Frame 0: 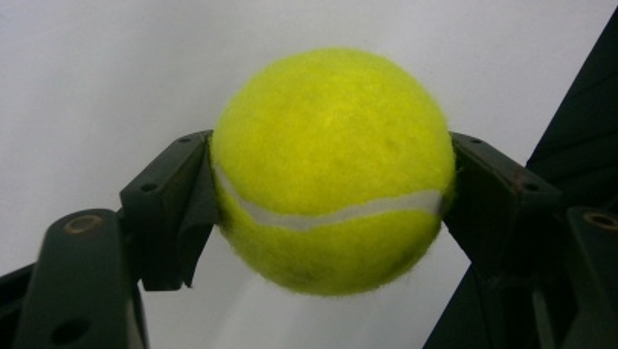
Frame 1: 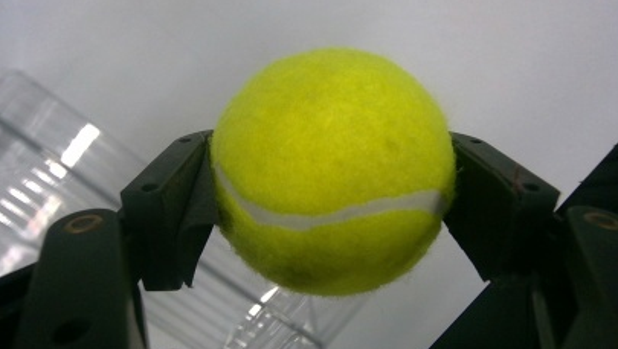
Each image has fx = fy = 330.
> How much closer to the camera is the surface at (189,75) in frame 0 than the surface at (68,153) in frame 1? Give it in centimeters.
5.3 centimetres
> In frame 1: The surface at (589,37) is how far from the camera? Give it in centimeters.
24.1 centimetres
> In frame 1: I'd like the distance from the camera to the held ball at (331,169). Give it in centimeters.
7.8 centimetres
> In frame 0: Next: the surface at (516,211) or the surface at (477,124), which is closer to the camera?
the surface at (516,211)
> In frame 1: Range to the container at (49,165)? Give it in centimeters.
22.3 centimetres
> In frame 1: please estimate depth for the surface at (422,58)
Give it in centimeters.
23.4 centimetres
